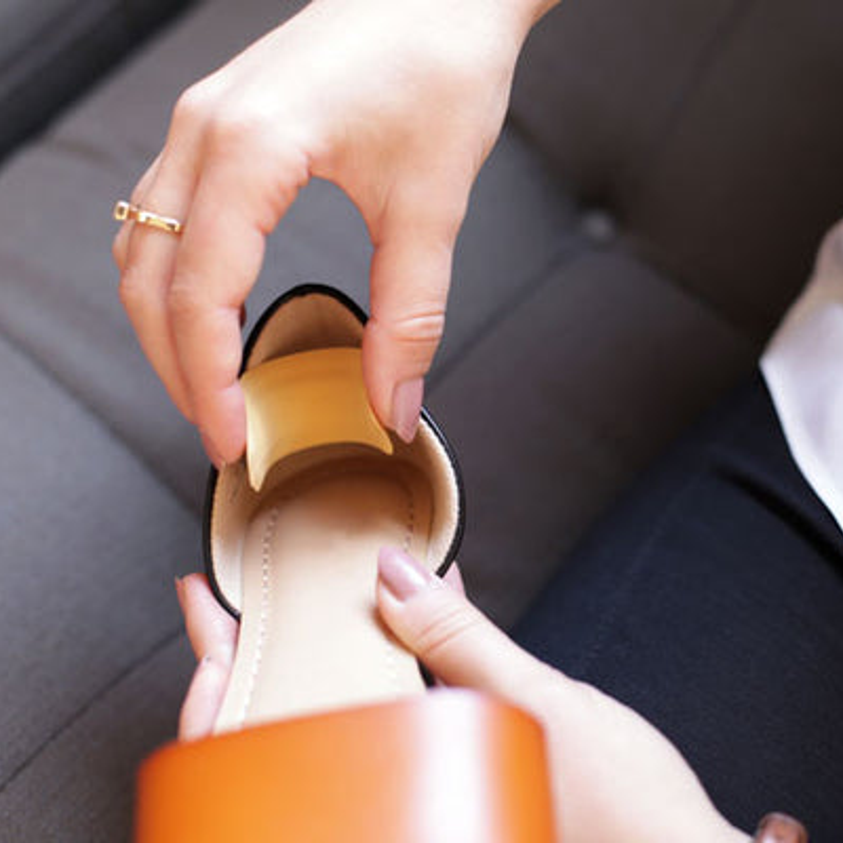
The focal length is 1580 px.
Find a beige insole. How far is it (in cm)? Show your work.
Location: (325, 591)
Edges: (275, 719), (371, 458)
Size in pixels = √((371 − 275)² + (719 − 458)²) = 278 px
Actual size ≈ 8.5 cm
Distance from the camera = focal length × actual size ÷ size in pixels = 1580 × 8.5 ÷ 278 = 48.3 cm
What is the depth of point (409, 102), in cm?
42.7
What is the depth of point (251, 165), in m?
0.411
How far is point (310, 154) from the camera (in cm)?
42.0
